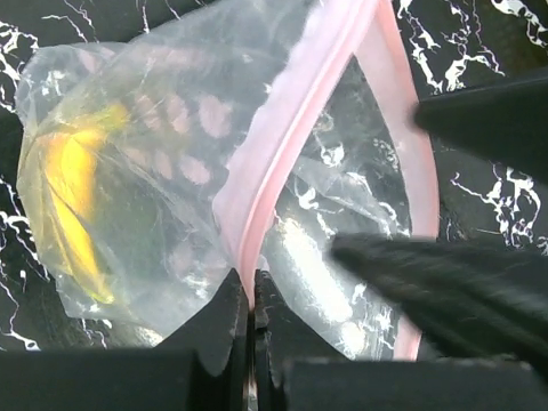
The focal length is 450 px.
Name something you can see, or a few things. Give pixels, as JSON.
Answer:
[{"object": "zipper", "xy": [292, 112]}]

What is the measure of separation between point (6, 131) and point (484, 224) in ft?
1.481

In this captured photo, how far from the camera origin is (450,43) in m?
0.425

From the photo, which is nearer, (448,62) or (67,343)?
(67,343)

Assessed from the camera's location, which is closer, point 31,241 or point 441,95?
point 441,95

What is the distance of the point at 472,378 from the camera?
0.035m

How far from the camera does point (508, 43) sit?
0.432m

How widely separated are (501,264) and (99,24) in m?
0.385

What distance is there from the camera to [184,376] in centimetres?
3.6

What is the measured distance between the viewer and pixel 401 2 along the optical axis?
1.366 ft

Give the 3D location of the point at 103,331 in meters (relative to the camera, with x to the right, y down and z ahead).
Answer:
(-0.157, 0.116, 0.400)

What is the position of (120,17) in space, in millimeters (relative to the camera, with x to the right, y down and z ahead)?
(-134, -164, 387)

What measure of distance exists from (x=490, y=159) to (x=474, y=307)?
78 mm

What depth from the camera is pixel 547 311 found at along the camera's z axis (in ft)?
0.345

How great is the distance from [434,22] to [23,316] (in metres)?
0.464

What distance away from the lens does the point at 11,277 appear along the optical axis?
0.387 metres

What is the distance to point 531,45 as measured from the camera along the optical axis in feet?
1.425

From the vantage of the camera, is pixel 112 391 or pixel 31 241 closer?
pixel 112 391
